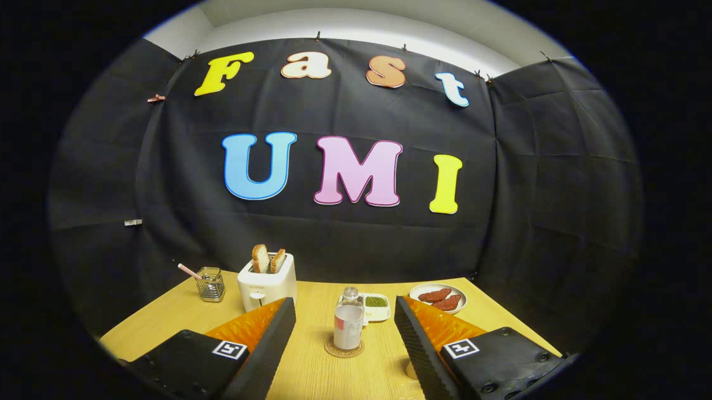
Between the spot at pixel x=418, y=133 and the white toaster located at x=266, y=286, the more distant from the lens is the spot at pixel x=418, y=133.
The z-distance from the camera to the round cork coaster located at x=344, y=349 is 324 millimeters.
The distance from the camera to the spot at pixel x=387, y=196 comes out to 820 millimeters.
